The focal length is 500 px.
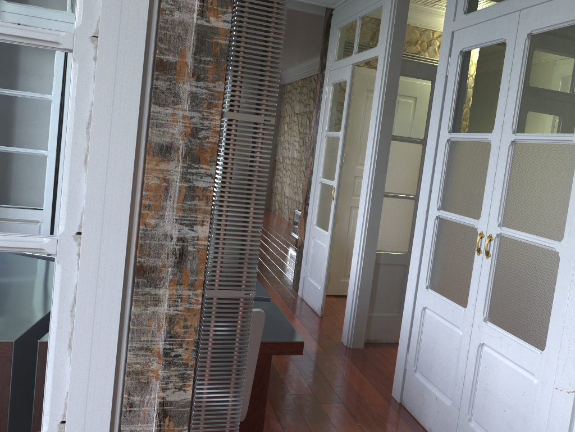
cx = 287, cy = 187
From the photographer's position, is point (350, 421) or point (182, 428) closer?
point (182, 428)

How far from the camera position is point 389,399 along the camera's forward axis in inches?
118

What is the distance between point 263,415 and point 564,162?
5.92 feet

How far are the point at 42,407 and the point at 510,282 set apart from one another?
1.90m

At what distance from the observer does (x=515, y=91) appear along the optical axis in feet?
7.47

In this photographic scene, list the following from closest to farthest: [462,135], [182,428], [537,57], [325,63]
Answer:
[182,428], [537,57], [462,135], [325,63]

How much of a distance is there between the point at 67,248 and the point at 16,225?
0.11 meters

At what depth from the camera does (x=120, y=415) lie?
45.7 inches

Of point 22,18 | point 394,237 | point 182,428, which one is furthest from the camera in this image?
point 394,237

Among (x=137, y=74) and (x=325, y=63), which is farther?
(x=325, y=63)

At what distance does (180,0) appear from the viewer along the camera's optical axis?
3.46 ft

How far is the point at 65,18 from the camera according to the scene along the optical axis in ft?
3.39

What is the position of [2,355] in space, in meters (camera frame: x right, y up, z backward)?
(-0.61, -0.36, -1.07)

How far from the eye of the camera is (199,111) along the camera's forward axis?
1090 millimetres

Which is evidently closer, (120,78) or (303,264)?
(120,78)

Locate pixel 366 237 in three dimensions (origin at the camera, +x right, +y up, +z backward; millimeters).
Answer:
(580, -359, -3658)

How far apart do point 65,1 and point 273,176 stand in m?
10.1

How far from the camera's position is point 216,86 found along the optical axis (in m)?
1.09

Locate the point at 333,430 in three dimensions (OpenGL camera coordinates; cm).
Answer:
(24, -126, -259)

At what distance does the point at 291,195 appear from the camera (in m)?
9.70

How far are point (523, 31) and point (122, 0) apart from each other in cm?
190

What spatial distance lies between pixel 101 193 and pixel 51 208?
112mm

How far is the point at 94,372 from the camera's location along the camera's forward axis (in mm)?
1102
